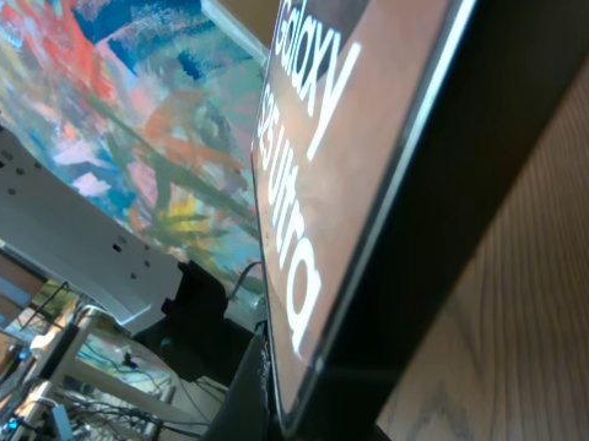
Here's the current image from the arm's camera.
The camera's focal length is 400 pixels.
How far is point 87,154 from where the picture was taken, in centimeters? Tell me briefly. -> Point 87,154 appears at a camera distance of 114.9 cm.
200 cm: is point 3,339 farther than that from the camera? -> Yes
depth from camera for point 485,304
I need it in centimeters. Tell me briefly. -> The distance from the camera to point 485,304 is 31.5 cm.
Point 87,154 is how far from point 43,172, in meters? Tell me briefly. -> Point 43,172 and point 87,154 sit about 0.961 m from each other.
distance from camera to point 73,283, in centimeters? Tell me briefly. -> The range from the camera to point 73,283 is 31.4 cm.
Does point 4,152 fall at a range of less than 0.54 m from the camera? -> Yes
